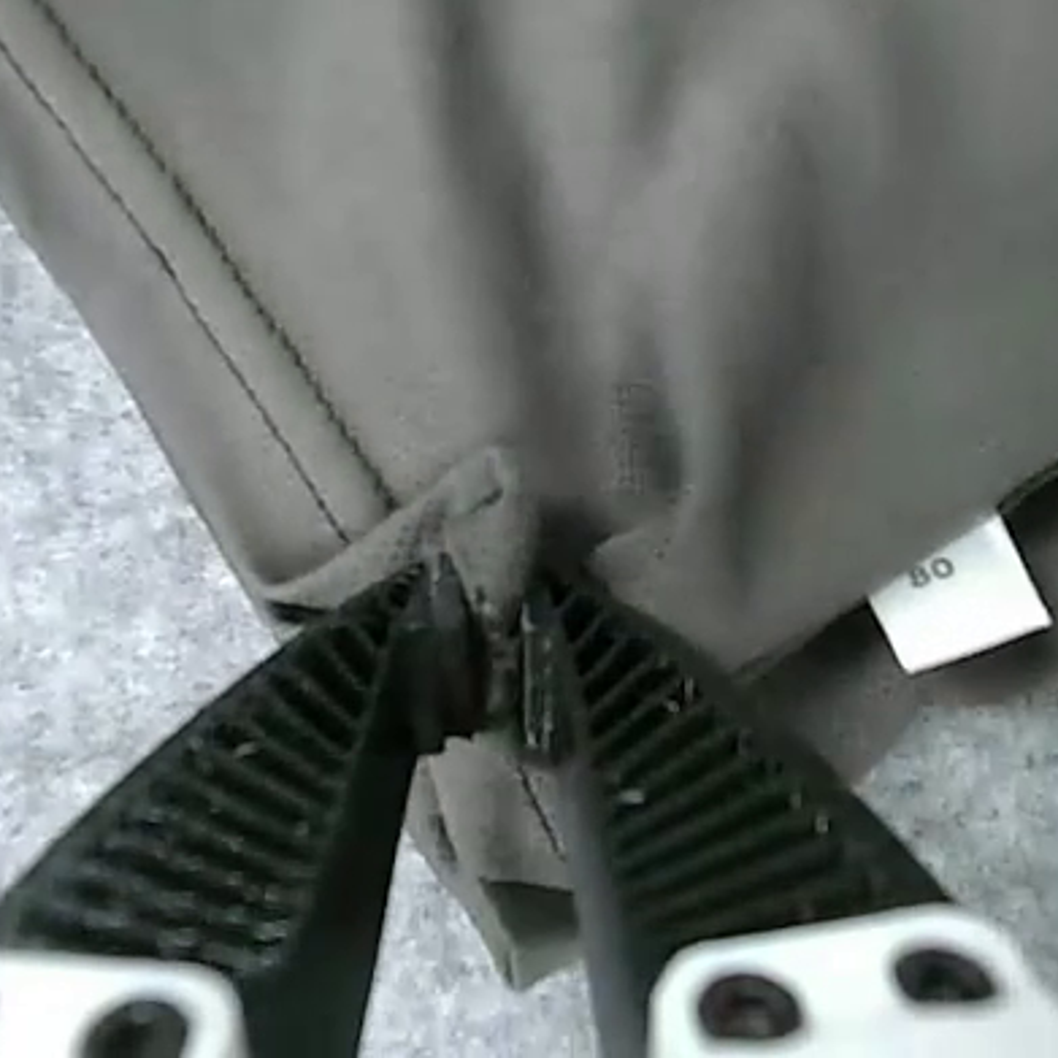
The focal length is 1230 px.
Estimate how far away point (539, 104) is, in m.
0.137
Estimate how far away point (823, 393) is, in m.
0.133
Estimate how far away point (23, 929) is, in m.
0.080
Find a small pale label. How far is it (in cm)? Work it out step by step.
Position in the image: (967, 599)
Endpoints: (887, 637), (1025, 568)
Size in pixels = √((1025 − 887)² + (637 − 568)²) = 154 px
Actual size ≈ 1.6 cm
Distance = focal length × actual size / size in pixels = 1230 × 1.6 / 154 = 12.8 cm
